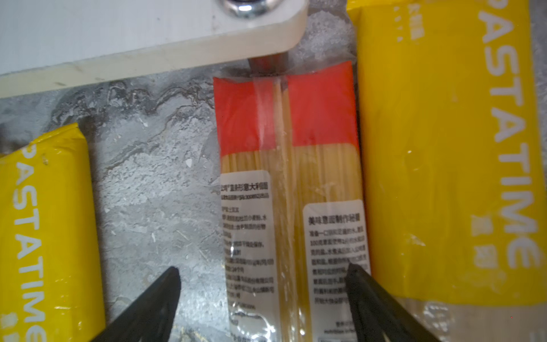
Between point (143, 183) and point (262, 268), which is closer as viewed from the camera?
point (262, 268)

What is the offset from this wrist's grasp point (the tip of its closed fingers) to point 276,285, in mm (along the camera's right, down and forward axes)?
(10, 8, 6)

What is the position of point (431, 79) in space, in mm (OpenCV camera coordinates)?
(86, -42, 96)

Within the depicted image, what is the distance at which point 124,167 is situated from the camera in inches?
5.86

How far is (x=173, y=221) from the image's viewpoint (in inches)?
5.54

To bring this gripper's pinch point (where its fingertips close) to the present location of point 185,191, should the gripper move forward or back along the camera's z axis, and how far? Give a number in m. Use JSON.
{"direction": "forward", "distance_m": 0.046}

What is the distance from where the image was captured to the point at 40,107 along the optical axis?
0.165 metres

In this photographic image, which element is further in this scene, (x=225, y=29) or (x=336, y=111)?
(x=336, y=111)

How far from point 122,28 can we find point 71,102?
13.0 centimetres

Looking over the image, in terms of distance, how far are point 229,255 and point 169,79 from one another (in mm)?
128

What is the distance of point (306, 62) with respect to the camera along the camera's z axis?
0.132m

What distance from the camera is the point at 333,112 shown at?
103 millimetres

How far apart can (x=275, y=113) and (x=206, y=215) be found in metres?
0.084

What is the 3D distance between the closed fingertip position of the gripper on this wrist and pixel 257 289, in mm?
12

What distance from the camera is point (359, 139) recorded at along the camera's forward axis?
117 mm

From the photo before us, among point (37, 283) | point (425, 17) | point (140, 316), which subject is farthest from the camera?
point (37, 283)

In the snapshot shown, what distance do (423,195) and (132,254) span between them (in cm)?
19.0

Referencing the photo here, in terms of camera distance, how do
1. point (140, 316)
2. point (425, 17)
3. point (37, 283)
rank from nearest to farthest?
point (140, 316) → point (425, 17) → point (37, 283)

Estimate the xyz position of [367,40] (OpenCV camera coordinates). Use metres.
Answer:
(0.060, -0.067, 0.106)

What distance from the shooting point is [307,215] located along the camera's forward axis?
0.100 metres

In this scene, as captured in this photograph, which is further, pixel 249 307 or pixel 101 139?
pixel 101 139

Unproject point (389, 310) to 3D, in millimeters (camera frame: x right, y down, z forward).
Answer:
(45, 46, 66)

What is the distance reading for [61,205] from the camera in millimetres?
130

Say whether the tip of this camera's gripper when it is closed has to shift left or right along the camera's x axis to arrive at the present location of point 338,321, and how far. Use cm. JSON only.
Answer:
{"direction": "right", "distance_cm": 4.1}

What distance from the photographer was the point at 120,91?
153mm

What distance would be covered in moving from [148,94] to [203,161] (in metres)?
0.068

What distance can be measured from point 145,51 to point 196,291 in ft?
0.457
